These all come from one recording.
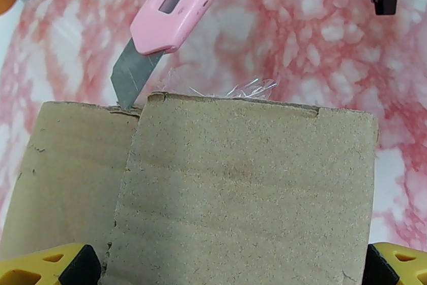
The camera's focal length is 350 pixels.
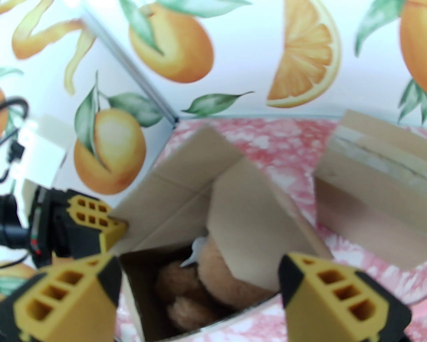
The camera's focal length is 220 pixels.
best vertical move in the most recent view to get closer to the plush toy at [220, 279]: down
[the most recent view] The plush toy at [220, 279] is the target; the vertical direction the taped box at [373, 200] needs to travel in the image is down.
